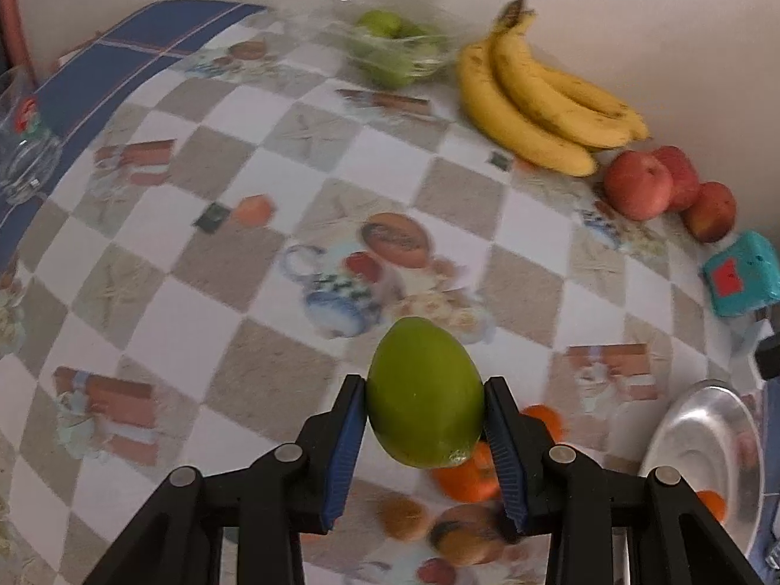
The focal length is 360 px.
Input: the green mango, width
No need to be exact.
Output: 4 centimeters
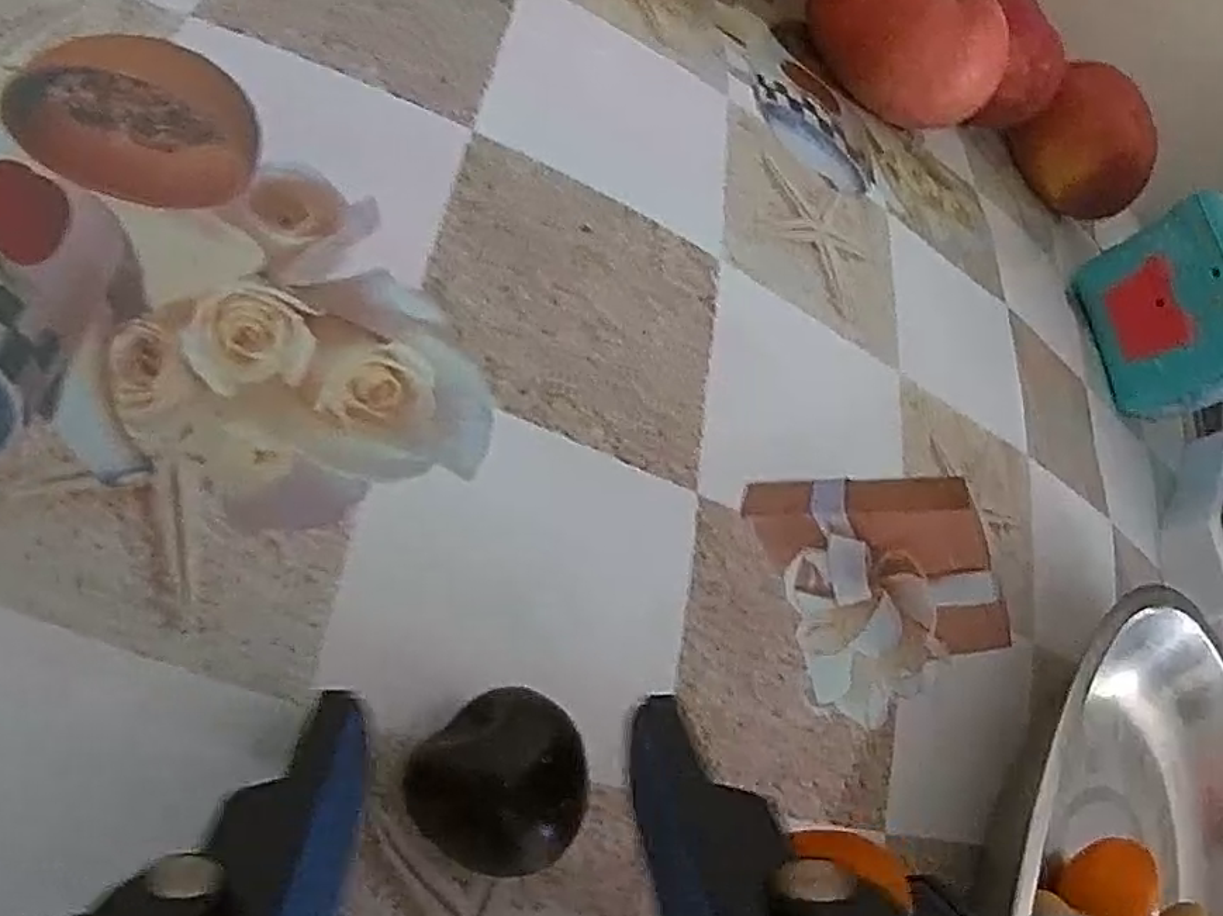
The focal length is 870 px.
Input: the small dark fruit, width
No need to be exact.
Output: 3 centimeters
